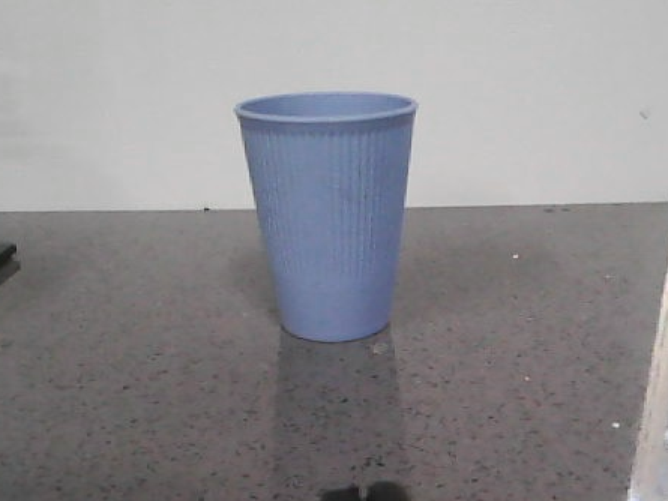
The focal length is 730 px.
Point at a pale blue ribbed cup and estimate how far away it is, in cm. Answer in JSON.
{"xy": [327, 216], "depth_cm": 31.1}
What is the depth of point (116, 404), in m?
0.31
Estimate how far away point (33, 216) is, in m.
0.56
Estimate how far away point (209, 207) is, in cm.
57.3
